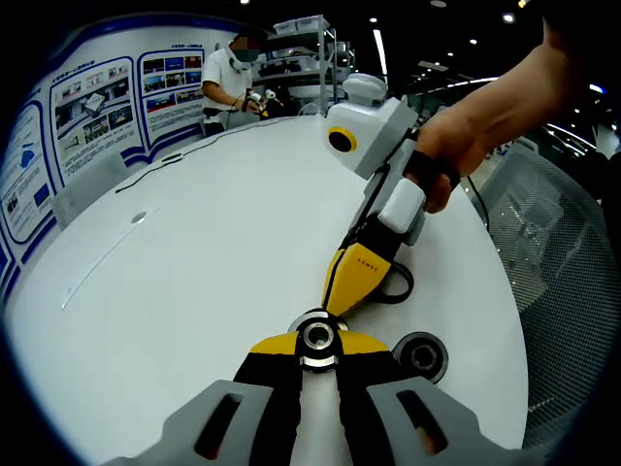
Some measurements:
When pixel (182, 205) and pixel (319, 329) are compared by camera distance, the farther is pixel (182, 205).
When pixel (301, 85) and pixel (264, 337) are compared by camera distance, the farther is pixel (301, 85).
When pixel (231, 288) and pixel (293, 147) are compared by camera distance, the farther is pixel (293, 147).
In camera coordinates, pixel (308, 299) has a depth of 6.6 inches.
